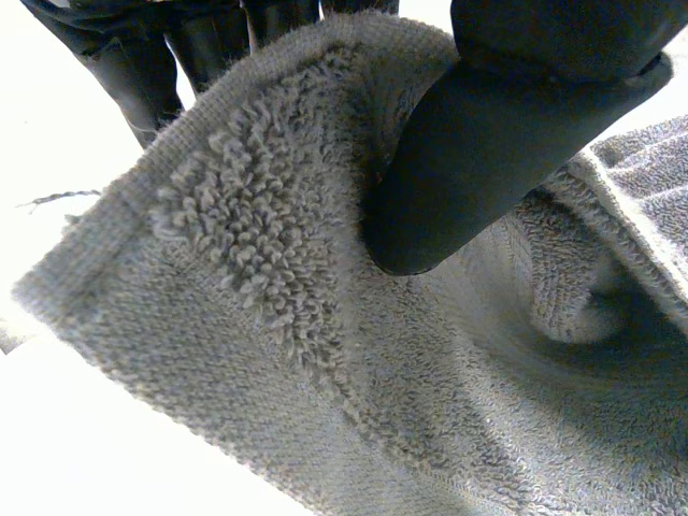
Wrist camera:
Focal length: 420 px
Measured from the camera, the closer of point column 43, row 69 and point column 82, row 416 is point column 82, row 416.
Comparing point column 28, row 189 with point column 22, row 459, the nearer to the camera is point column 22, row 459.
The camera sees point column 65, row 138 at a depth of 55.3cm.
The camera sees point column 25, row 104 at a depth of 52.9cm.
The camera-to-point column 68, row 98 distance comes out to 54.3cm.
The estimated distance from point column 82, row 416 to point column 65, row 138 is 37.1cm.
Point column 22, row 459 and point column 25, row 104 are 42.7cm apart.
